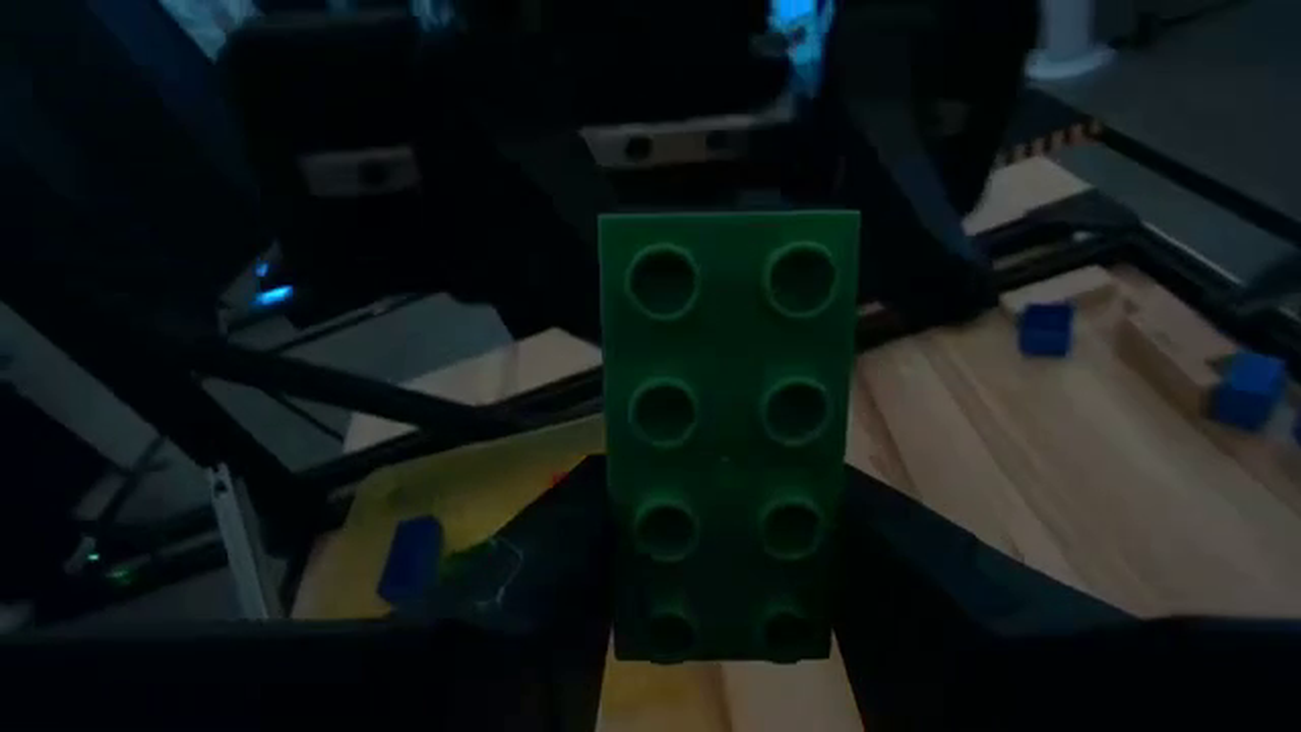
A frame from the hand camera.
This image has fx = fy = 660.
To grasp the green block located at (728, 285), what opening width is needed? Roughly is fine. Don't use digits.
thirty-two millimetres

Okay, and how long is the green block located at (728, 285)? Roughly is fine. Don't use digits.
sixty-four millimetres

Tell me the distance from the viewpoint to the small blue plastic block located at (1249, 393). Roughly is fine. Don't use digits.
three hundred seventy-three millimetres

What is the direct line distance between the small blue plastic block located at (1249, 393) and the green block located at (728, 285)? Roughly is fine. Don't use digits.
four hundred thirty-six millimetres

